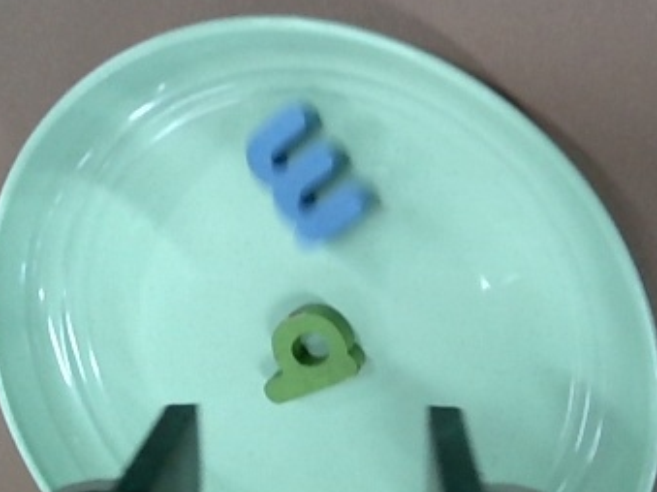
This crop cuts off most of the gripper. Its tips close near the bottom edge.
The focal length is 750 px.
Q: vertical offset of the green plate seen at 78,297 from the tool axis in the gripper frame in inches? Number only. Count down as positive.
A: -0.8
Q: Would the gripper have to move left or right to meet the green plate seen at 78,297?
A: left
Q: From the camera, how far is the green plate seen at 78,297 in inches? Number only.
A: 9.6
